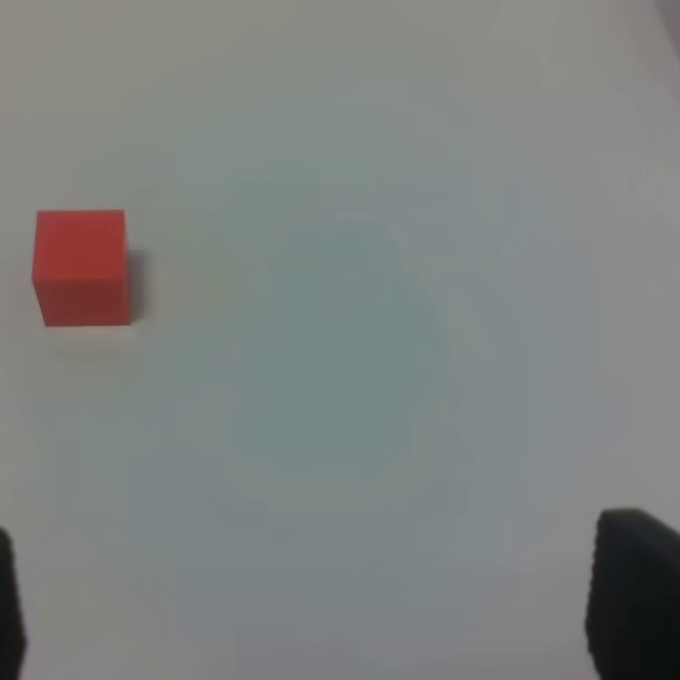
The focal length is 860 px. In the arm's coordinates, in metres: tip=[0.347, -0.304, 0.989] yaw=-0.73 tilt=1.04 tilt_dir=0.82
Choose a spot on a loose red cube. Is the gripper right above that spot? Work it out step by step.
Loose red cube: at (80, 268)
Going straight down, the gripper lands: below the image
Offset right in the image ≈ -0.071 m
Offset up in the image ≈ 0.213 m
Image right, in the arm's axes = (cos(yaw), sin(yaw)) = (cos(-0.73), sin(-0.73)) = (0.745, -0.667)
Image up, in the arm's axes = (-sin(yaw), cos(yaw)) = (0.667, 0.745)
Move = offset right · image right + offset up · image up = -0.071 · (0.745, -0.667) + 0.213 · (0.667, 0.745) = (0.089, 0.206) m
Goal = tip + move = (0.347, -0.304) + (0.089, 0.206) = (0.436, -0.098) m
Length of the move = √(0.089² + 0.206²) = 0.224 m
Lined up (within 0.02 m)? 0.224 ≥ 0.02, so no
